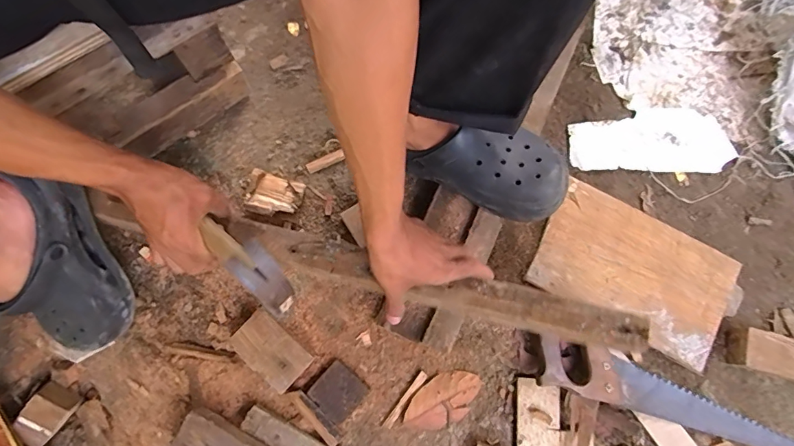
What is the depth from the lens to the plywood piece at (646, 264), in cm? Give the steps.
Edges: (547, 225), (722, 320)
Real size across the view: about 28.2 cm
Size in pixels = sqrt((722 - 547)^2 + (320 - 225)^2) = 199 px
Focal length: about 450 px
Distance = focal length * real size / size in pixels = 450 * 28.2 / 199 = 63.8 cm
